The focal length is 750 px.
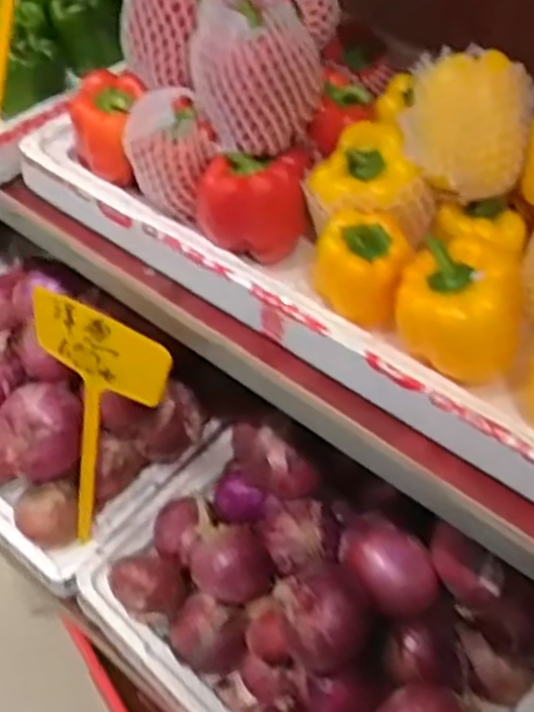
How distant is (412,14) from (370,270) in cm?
37.8

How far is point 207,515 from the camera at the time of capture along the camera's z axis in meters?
0.83

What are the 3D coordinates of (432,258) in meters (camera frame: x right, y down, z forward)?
(0.122, -0.074, 0.558)

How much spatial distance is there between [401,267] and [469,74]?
0.498ft

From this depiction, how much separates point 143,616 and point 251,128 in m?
0.55

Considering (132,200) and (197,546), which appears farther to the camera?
(197,546)

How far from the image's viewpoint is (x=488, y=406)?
0.55 m

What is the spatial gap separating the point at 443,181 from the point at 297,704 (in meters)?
0.51

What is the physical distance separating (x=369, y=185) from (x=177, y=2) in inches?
8.35

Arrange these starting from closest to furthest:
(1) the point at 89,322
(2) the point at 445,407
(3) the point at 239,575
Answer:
(2) the point at 445,407, (1) the point at 89,322, (3) the point at 239,575

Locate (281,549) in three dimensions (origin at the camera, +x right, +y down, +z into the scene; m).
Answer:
(0.013, 0.189, 0.786)

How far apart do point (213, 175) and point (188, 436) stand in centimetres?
40.0

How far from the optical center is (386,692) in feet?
2.40

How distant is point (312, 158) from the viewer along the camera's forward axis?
0.63 metres

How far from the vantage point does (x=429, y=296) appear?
1.746ft

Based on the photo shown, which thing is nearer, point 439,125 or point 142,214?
point 439,125

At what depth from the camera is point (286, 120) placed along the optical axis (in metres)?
0.57

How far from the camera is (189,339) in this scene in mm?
665

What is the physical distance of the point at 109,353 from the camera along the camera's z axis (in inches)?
26.94

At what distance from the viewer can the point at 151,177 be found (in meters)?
0.61

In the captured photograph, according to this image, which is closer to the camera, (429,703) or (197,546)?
(429,703)

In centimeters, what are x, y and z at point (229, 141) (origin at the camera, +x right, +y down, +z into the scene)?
(-3.0, -17.2, 58.4)

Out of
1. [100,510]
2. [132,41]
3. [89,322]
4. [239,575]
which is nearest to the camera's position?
[132,41]
